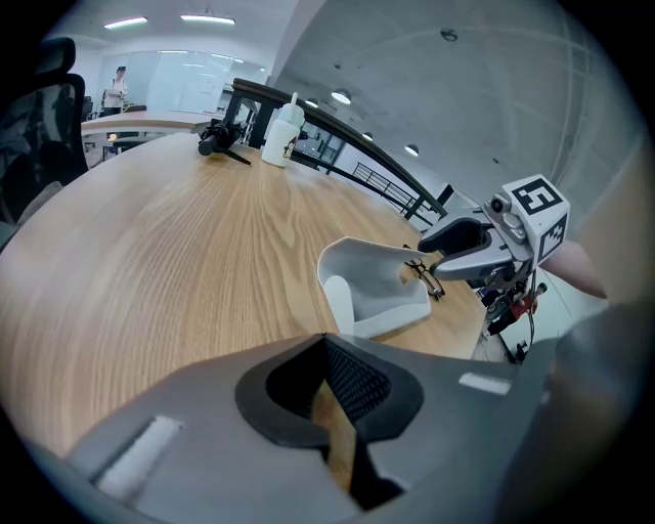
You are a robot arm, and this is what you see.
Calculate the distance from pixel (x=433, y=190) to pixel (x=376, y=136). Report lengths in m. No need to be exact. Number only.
3.04
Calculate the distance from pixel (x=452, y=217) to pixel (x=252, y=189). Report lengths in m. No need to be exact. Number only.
0.32
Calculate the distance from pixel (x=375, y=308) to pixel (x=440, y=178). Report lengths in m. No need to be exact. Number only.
6.58
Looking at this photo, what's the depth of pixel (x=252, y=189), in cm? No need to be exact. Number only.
24
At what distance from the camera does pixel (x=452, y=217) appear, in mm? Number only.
182
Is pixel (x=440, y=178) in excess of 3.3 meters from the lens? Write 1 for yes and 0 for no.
1
